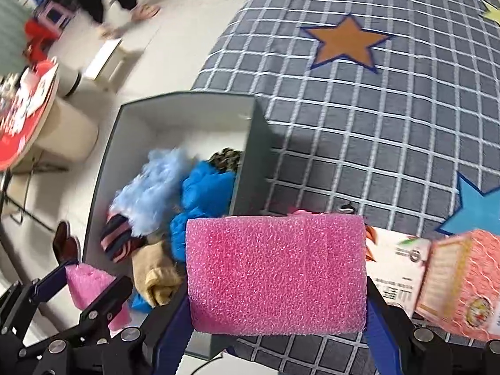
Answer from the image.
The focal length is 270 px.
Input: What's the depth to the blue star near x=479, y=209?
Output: ~11.2 inches
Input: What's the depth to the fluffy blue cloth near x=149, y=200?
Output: ~11.5 inches
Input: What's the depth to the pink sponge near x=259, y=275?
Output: ~3.9 inches
